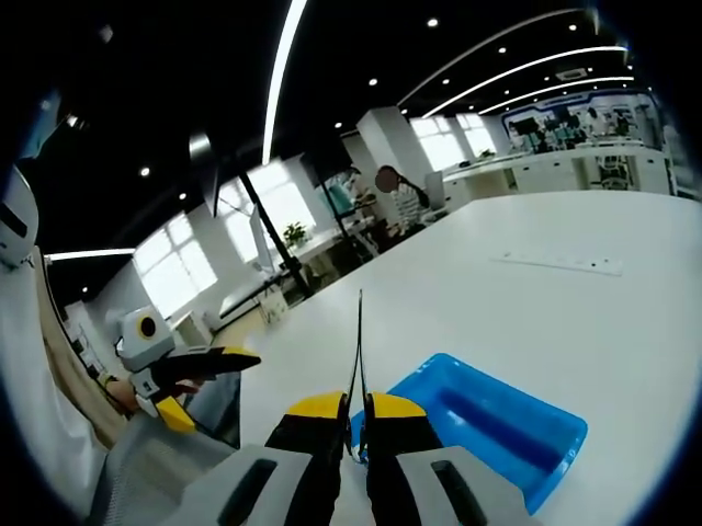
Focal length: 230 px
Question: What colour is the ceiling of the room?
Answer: Black

Question: If I drew a straight line from the point at (495, 427) to point (215, 315), how long would it be, in cm? Reply in plain English.
Answer: The point at (495, 427) and point (215, 315) are 462.9 cm apart.

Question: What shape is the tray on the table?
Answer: Rectangular with rounded corners

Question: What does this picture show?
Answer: A wide-angle view from a gripper over a white table with a plastic tray on it, in a bright-windowed office or lab where a person sits in the background.

